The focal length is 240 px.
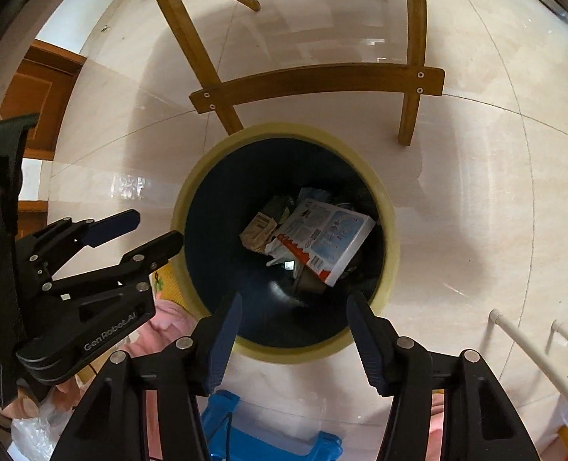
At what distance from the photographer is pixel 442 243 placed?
36.3 centimetres

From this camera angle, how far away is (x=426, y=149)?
0.362 m

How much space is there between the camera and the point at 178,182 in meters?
0.571

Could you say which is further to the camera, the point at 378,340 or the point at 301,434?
the point at 301,434

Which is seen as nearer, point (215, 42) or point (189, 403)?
point (189, 403)

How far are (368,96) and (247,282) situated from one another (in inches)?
16.51

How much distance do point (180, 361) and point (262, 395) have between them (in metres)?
0.561

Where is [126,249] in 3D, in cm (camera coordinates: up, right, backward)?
(-5.8, -51.7, -65.3)

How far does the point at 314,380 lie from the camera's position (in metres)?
0.448

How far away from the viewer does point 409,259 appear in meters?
0.387

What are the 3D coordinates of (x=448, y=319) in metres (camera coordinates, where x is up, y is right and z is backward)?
(-0.175, 0.322, -0.358)

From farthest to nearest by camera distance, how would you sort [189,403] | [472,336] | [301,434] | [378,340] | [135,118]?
[135,118]
[301,434]
[472,336]
[378,340]
[189,403]

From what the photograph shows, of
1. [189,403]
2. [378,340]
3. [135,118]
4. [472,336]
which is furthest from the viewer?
[135,118]

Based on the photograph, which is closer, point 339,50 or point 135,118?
point 339,50

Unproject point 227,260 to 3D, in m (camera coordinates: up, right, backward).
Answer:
(-0.045, -0.085, -0.347)

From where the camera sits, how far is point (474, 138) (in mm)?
320

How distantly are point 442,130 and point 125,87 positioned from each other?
1.045 metres

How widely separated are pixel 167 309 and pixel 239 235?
0.245 m

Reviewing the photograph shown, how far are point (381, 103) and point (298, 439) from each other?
84.7 centimetres

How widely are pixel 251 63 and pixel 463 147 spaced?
50.9cm

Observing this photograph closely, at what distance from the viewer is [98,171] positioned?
2.297 ft

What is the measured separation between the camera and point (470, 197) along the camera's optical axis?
0.336 m

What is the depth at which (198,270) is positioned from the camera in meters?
0.287
